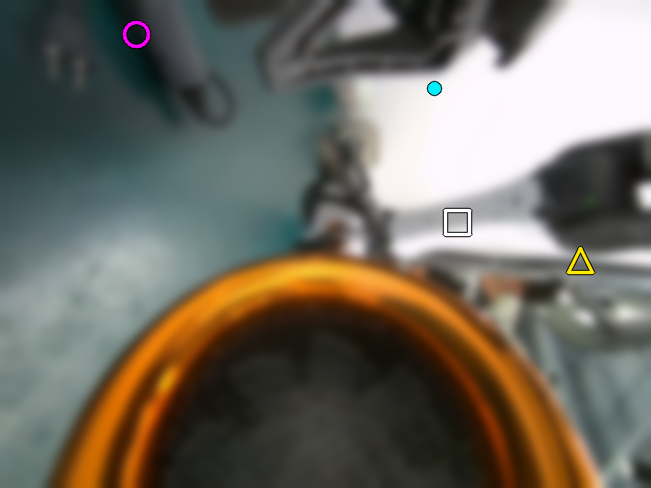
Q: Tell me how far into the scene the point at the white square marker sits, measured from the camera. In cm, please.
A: 38.2 centimetres
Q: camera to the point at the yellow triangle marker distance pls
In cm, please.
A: 68.7 centimetres
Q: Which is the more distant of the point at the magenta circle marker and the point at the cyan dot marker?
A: The point at the cyan dot marker
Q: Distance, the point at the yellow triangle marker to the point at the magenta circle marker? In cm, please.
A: 92.4 centimetres
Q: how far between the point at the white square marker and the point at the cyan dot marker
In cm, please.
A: 35.6 centimetres
